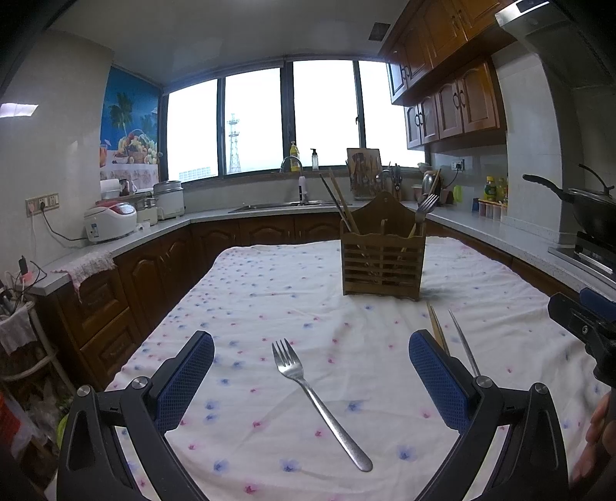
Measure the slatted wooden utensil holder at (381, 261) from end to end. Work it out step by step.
True size ~ 15.9 cm
Opposite edges: (340, 241), (425, 247)
Size in pixels = sqrt((425 - 340)**2 + (247 - 241)**2) = 85 px
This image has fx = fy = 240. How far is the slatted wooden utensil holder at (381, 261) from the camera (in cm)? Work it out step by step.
Depth = focal length * true size / size in pixels = 240 * 15.9 / 85 = 44.9 cm
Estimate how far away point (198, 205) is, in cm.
208.4
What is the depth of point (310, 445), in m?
0.172
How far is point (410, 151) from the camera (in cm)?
185.4
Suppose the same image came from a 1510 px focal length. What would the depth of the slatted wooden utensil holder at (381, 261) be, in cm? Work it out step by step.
Depth = focal length * true size / size in pixels = 1510 * 15.9 / 85 = 282.5 cm
